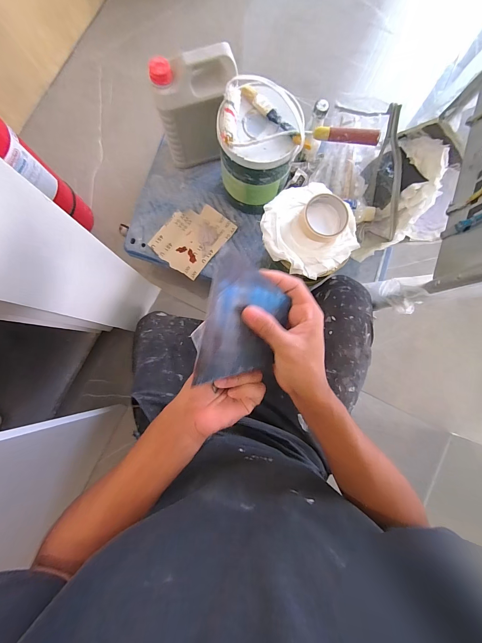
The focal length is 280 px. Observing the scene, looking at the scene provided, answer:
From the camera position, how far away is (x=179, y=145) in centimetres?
65.8

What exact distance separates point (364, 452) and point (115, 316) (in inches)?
22.84

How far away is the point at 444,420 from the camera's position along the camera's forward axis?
33.92 inches

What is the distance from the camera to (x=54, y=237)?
0.40 meters

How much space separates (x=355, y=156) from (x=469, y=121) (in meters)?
0.25

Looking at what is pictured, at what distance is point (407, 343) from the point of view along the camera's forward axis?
849 mm

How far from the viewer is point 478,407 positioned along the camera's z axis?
2.858 ft

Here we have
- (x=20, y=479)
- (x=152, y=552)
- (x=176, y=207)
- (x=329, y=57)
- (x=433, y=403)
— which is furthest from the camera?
(x=329, y=57)

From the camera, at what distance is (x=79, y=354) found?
2.343 feet

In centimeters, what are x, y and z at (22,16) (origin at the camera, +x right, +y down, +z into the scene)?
(-58.4, -81.4, 74.6)

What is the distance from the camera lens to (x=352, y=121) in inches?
27.18

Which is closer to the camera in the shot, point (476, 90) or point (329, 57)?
point (476, 90)

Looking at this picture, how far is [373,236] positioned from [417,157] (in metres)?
0.18

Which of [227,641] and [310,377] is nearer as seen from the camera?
[227,641]

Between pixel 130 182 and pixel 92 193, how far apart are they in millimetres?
125

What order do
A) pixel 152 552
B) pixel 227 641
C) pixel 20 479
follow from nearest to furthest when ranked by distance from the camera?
pixel 227 641 < pixel 152 552 < pixel 20 479

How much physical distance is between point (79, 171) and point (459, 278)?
106.5 cm

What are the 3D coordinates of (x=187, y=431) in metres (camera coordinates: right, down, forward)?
(-0.062, 0.127, 0.323)

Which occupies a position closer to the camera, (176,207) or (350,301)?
(350,301)

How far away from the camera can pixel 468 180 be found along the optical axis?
447mm

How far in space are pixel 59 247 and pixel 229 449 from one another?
15.38 inches

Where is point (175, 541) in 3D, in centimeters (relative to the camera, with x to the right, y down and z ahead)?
(-6.5, 22.0, 27.9)

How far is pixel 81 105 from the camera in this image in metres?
0.96
